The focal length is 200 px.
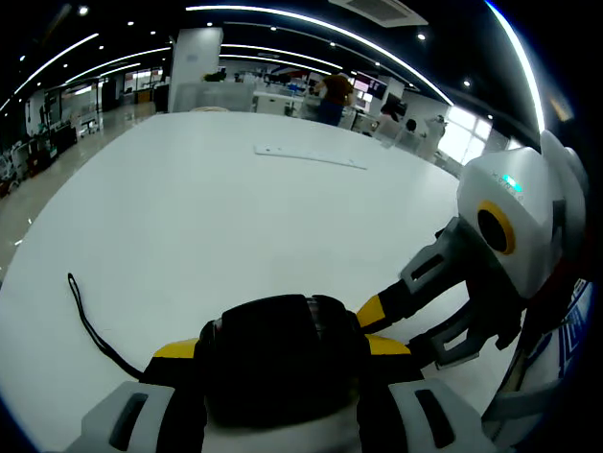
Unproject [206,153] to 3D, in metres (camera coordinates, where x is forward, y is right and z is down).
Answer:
(0.371, -0.194, -0.156)

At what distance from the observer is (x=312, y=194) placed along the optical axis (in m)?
0.328

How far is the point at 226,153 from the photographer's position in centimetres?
38.9

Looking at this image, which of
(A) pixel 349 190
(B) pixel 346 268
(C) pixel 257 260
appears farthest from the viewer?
(A) pixel 349 190

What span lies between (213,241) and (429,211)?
48.7 centimetres

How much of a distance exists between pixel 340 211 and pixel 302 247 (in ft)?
0.367

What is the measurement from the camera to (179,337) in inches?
4.55

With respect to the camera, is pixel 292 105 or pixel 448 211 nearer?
pixel 448 211

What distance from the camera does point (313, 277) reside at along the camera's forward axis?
19.7 centimetres

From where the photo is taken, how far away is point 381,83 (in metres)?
3.000

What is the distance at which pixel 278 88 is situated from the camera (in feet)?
14.421

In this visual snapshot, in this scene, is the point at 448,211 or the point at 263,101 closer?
the point at 448,211

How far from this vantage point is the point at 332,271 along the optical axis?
210mm

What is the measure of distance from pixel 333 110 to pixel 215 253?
3.085 metres

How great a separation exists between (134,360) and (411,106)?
23.574 feet

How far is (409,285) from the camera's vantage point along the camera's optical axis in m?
0.128

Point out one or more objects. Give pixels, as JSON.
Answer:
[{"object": "thin black lanyard", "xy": [90, 329]}]

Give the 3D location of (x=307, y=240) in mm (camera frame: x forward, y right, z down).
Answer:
(238, 7, 16)
